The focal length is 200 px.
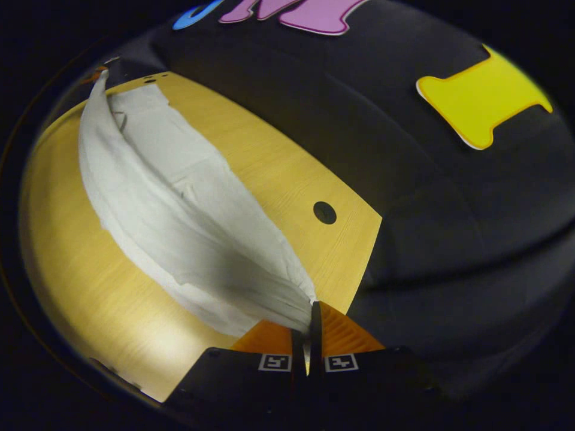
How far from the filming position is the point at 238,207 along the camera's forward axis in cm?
30.1

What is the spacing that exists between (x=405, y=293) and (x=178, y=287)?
0.518m

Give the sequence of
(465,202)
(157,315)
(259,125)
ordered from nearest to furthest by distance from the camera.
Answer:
(157,315) < (465,202) < (259,125)

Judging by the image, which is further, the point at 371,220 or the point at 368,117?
the point at 371,220

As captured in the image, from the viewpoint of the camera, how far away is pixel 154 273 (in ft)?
0.654

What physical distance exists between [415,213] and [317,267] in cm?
27.9

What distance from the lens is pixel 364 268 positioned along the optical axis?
360 millimetres

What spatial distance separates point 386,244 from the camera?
478 millimetres

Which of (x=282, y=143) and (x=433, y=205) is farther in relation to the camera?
(x=282, y=143)

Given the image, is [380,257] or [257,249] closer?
[257,249]

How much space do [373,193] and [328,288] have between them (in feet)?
0.918

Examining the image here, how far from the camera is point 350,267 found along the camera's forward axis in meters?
0.345

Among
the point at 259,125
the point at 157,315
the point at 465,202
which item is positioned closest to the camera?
the point at 157,315

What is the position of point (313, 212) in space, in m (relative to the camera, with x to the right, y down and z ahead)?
(0.051, -0.006, 0.376)

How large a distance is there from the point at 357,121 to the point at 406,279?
1.531 feet

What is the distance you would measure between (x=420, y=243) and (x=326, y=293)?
0.298 m

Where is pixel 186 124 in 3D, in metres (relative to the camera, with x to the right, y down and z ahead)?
(-0.233, -0.235, 0.347)

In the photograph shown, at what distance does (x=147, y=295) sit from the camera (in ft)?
0.586

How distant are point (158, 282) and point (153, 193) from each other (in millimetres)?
147

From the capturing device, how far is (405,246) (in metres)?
0.432

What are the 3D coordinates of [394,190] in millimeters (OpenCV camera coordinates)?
(238, -65, 380)

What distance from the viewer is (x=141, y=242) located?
0.682 ft

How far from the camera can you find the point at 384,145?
31.5cm
